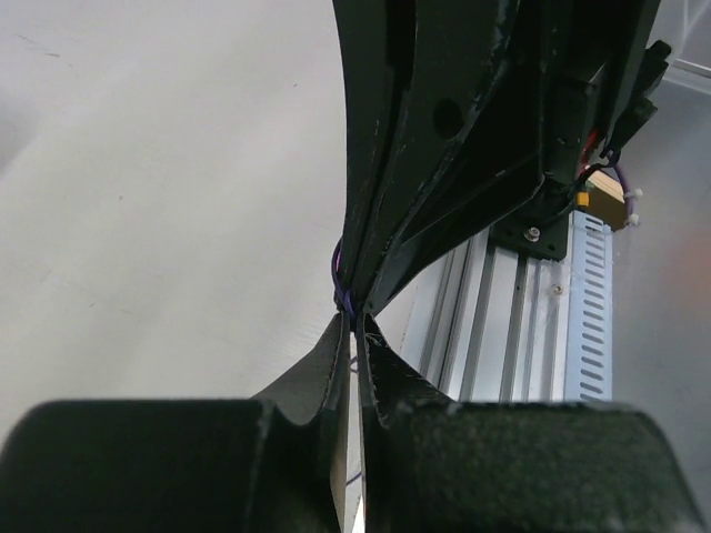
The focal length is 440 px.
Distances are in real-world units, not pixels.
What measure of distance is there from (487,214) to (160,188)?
0.310m

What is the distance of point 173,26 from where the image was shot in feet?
1.564

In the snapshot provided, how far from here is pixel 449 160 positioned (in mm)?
111

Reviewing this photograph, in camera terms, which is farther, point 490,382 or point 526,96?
point 490,382

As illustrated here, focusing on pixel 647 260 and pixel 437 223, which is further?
pixel 647 260

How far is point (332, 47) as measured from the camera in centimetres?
49.6

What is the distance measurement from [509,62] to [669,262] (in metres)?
0.413

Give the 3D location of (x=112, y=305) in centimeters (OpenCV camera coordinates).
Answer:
(-17.7, 2.3, 31.2)

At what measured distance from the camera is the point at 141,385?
0.944 ft

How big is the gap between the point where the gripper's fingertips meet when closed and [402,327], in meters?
0.196

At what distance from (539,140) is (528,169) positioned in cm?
1.4

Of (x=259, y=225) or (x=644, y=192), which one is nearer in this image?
(x=259, y=225)

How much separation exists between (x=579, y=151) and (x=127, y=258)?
318mm

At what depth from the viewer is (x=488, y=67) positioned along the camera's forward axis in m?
0.090

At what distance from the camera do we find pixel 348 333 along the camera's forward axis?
12.2 centimetres

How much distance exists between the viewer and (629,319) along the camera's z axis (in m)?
0.375

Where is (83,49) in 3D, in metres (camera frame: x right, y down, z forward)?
(-0.279, -0.228, 0.438)

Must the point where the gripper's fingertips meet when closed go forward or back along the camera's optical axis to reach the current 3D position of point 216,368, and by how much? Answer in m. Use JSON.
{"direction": "forward", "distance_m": 0.152}

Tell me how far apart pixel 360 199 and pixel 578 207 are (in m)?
0.375

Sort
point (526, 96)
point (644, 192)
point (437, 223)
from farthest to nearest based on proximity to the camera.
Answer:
point (644, 192)
point (437, 223)
point (526, 96)

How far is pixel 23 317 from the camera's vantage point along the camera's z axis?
0.298m

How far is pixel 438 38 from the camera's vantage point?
92 millimetres

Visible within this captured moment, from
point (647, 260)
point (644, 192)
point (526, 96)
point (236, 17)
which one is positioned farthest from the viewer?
point (236, 17)

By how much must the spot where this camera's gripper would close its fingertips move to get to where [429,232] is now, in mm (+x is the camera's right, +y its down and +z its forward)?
(25, -30, -7)

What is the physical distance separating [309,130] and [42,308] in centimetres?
26.9

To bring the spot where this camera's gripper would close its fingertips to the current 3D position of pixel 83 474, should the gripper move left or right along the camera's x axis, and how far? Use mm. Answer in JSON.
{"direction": "left", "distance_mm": 17}

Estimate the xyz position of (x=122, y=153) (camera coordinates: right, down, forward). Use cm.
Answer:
(-20.8, -10.5, 38.0)
